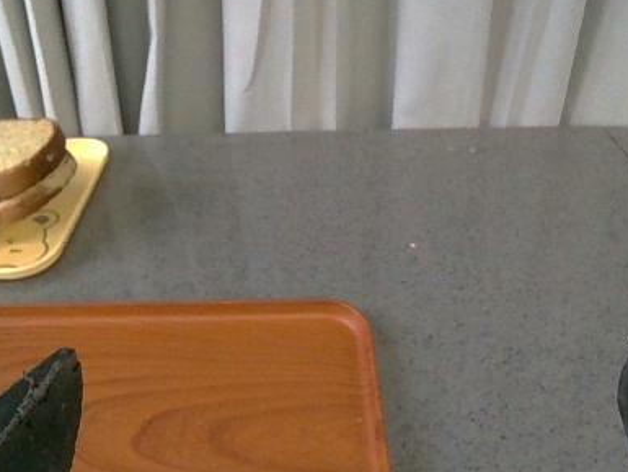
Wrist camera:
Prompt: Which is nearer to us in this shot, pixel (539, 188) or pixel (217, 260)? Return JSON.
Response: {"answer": "pixel (217, 260)"}

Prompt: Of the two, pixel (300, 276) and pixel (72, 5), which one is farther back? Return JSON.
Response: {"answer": "pixel (72, 5)"}

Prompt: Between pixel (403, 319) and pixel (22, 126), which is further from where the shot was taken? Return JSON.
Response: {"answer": "pixel (22, 126)"}

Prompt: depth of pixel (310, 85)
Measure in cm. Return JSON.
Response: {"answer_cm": 69.0}

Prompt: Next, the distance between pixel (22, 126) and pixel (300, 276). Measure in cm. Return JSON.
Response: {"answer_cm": 27.1}

